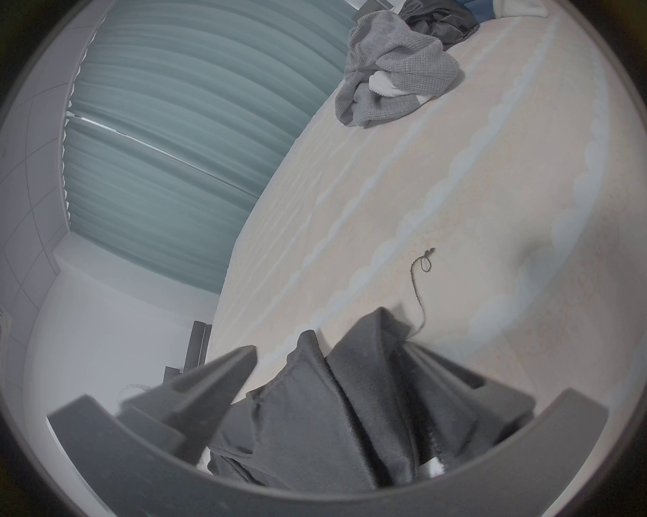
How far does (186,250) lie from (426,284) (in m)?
2.226

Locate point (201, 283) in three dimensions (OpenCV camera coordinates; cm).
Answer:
(-161.9, 33.6, 201.1)

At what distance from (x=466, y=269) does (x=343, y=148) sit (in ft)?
0.868

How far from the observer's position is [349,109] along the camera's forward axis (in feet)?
0.843

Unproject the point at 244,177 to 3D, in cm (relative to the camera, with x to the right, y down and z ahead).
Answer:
(-64.2, -65.9, 127.4)

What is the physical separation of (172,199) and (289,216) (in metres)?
1.665

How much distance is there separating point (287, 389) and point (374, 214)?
17.7cm

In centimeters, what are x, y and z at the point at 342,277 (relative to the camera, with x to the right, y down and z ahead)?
(1.7, 1.7, 15.2)

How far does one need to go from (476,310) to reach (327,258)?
0.138 meters

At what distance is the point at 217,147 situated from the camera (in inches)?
41.82

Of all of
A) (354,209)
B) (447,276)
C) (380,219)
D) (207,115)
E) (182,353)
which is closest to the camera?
(447,276)

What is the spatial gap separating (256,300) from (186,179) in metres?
1.531

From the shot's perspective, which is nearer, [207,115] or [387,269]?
[387,269]

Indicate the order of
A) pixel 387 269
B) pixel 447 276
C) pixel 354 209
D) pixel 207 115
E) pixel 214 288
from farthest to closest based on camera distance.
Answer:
1. pixel 214 288
2. pixel 207 115
3. pixel 354 209
4. pixel 387 269
5. pixel 447 276

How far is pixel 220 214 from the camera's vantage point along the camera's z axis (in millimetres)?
1457

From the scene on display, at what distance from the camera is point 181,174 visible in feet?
3.688

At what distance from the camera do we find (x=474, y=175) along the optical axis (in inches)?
3.23

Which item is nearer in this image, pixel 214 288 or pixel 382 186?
pixel 382 186

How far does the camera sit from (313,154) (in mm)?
396

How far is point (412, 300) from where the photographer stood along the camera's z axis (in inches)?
3.70

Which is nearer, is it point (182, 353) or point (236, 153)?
point (236, 153)

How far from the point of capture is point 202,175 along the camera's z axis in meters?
1.181

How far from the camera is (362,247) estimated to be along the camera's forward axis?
145 mm
